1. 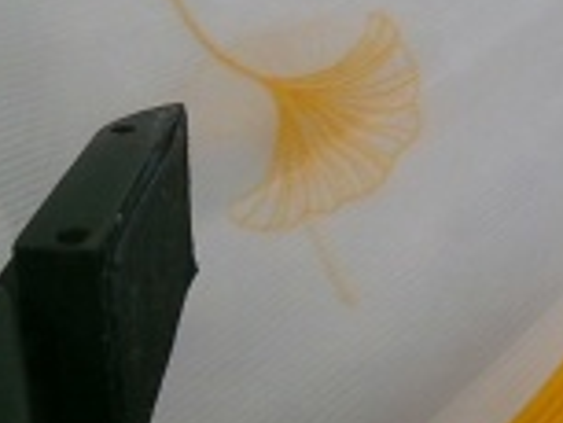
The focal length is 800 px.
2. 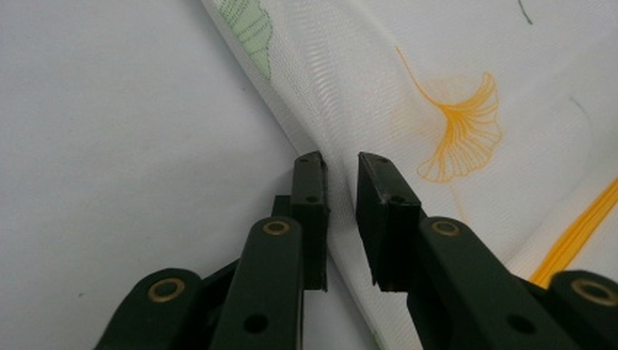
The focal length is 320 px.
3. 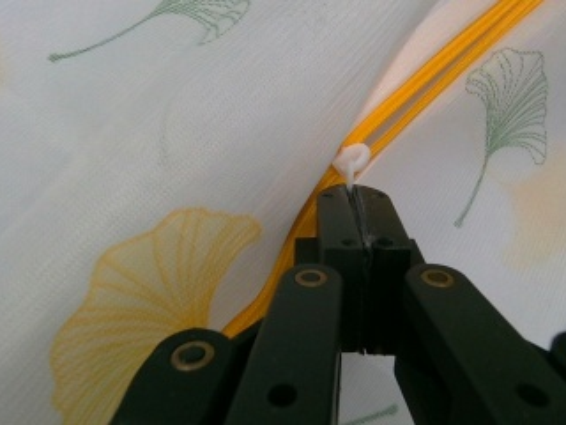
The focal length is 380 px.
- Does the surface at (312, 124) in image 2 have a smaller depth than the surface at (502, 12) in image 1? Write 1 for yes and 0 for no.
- 1
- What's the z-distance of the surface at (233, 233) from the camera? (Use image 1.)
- 16.1 cm
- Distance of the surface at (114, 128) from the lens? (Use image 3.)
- 10.6 cm
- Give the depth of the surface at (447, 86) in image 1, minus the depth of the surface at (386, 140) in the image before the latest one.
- 7.2 cm
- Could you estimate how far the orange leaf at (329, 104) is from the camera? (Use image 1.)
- 17.1 cm
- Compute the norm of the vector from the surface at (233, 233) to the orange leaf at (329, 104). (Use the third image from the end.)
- 3.5 cm
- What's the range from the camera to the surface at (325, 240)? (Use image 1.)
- 16.6 cm
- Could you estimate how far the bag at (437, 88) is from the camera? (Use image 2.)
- 13.0 cm
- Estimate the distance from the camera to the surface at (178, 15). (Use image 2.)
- 10.0 cm
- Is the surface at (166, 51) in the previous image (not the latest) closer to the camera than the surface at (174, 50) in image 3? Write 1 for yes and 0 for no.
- 1
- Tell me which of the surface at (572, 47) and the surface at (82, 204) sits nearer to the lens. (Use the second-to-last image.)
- the surface at (82, 204)
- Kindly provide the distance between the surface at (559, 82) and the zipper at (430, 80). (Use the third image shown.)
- 6.3 cm
